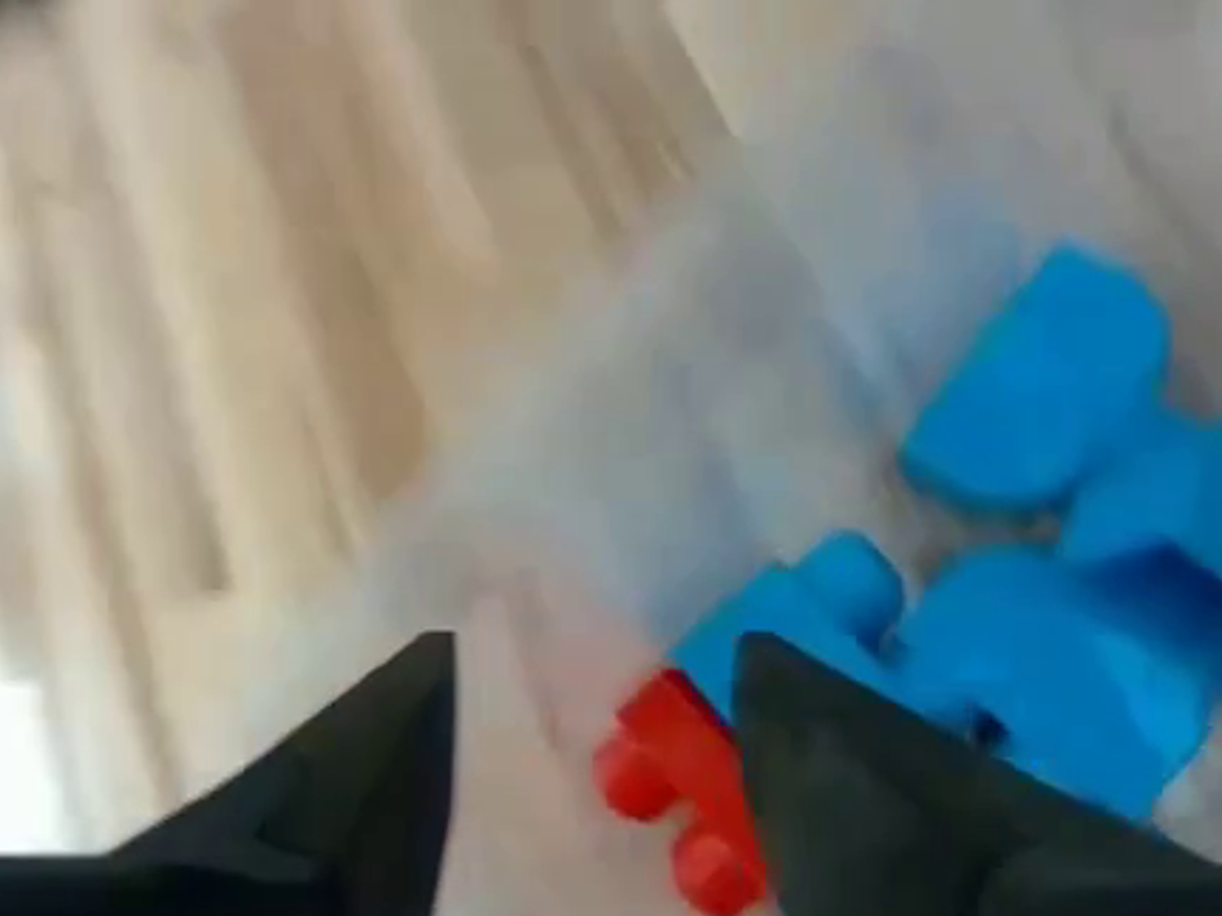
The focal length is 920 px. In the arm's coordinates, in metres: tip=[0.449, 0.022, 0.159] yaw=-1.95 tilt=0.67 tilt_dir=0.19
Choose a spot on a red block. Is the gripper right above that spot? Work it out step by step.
Red block: pixel (676, 727)
Going straight down, the gripper lands at: (788, 693)
Gap right in the picture ≈ -0.020 m
Gap up in the picture ≈ -0.008 m
Picture right, in the arm's axes = (cos(yaw), sin(yaw)) = (cos(-1.95), sin(-1.95)) = (-0.370, -0.929)
Picture up, in the arm's axes = (-sin(yaw), cos(yaw)) = (0.929, -0.370)
Move = gap right × picture right + gap up × picture up = -0.020 × (-0.370, -0.929) + (-0.008) × (0.929, -0.370) = (0.000, 0.022) m
New position = tip + move = (0.449, 0.022) + (0.000, 0.022) = (0.449, 0.044) m
Length of the move = √(0.000² + 0.022²) = 0.022 m
Lined up (within 0.02 m)? 0.022 ≥ 0.02, so no
